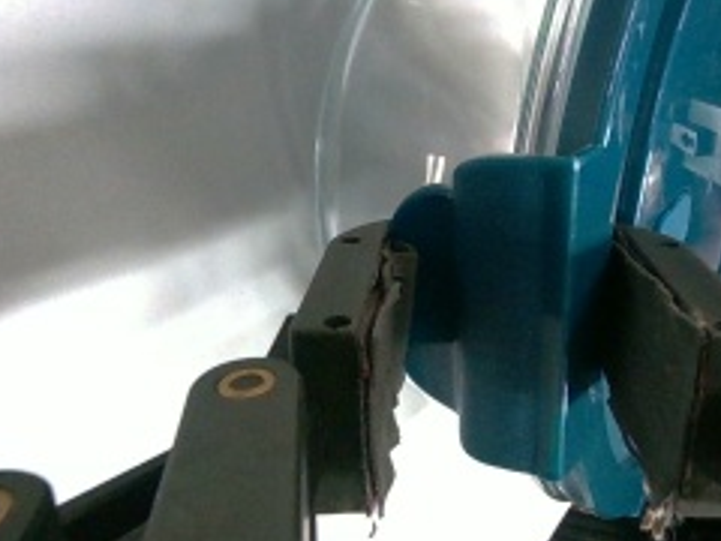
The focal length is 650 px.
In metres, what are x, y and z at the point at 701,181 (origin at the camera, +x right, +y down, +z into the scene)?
(0.108, -0.028, 0.193)

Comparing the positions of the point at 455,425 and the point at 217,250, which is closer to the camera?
the point at 217,250

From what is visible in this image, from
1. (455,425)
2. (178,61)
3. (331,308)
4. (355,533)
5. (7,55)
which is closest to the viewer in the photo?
(331,308)

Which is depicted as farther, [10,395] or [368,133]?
[368,133]

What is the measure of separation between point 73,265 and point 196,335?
3.0 centimetres

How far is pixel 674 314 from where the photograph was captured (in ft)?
0.250

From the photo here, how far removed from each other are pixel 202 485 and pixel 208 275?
0.096 m

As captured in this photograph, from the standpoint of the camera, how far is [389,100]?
19.3cm

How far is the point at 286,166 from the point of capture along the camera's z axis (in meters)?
0.165

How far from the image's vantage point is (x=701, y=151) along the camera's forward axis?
0.608 ft

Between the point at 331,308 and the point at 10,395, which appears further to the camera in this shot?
the point at 10,395

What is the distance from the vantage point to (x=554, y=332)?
9.0cm

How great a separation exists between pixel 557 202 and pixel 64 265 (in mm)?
91

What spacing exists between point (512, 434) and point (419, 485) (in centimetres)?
11.1

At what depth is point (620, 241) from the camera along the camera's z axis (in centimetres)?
9.7

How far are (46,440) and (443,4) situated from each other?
0.170m

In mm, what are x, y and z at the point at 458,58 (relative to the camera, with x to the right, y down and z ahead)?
(34, -72, 219)

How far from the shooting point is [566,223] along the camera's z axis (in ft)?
0.280

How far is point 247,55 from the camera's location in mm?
157

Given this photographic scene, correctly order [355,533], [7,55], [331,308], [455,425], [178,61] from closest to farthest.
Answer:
[331,308]
[7,55]
[178,61]
[355,533]
[455,425]

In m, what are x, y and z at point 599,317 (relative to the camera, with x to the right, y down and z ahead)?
(0.037, 0.007, 0.097)

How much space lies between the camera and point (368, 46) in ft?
0.614

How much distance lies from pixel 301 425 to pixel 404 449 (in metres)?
0.138
